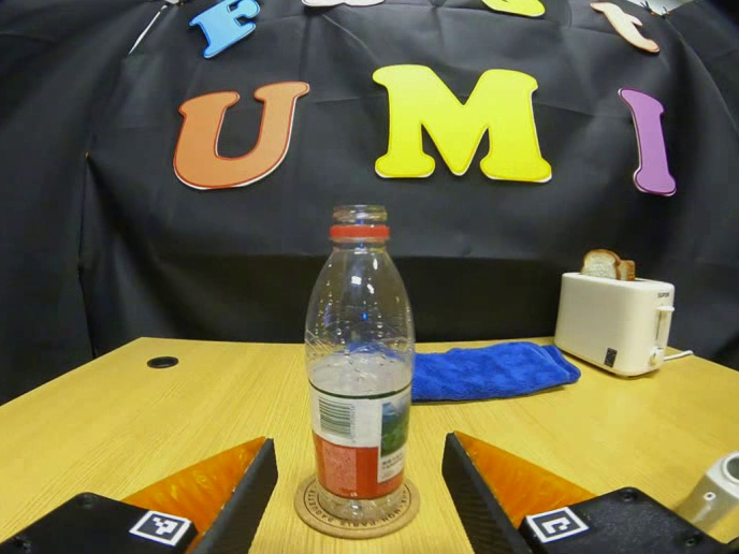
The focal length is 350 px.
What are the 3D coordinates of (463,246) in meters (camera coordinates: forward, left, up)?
(0.558, -0.159, 0.060)

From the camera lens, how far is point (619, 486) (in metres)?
0.162

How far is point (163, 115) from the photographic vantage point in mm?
589

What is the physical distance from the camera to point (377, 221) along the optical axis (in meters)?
0.158

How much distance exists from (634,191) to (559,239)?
0.779 feet

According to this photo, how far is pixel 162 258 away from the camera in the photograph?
59.2 cm

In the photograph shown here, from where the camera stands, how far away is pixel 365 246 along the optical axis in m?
0.156

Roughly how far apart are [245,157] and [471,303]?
0.517m

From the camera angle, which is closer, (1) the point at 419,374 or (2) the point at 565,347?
(1) the point at 419,374

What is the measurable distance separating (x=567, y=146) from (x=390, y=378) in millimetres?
631

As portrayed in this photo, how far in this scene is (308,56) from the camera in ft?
1.925

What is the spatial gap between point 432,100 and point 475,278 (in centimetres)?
38.7

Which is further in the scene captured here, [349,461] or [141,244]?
[141,244]

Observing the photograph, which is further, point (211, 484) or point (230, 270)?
point (230, 270)

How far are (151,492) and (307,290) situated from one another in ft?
1.678

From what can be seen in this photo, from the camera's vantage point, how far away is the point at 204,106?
59.2cm

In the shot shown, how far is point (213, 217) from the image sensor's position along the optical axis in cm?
58.0

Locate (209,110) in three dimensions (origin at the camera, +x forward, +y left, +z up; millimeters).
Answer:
(591, 338, 415)

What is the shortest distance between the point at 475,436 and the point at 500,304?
1.126 feet

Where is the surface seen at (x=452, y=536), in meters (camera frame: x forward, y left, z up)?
(0.151, -0.055, -0.186)

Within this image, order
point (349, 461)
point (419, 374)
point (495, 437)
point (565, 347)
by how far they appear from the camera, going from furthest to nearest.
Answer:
point (565, 347)
point (419, 374)
point (495, 437)
point (349, 461)

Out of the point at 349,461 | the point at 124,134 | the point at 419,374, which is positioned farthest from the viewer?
the point at 124,134

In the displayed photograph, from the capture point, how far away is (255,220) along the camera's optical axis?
576mm
